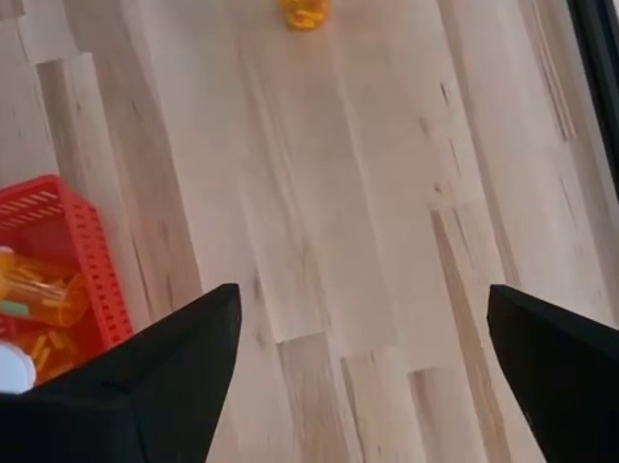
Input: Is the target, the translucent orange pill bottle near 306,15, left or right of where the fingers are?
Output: Left.
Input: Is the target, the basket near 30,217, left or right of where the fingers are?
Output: Left.
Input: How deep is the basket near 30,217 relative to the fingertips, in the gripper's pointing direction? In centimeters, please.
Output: ~19.5cm.
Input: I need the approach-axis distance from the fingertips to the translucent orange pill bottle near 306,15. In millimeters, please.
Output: ~245mm.
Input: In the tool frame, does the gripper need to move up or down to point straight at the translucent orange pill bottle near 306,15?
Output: Up.
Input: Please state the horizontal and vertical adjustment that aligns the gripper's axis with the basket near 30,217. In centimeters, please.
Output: Left: 22.8cm, then down: 4.6cm.
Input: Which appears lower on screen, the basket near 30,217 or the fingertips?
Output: The fingertips.
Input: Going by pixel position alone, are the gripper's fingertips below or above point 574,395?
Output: Above.
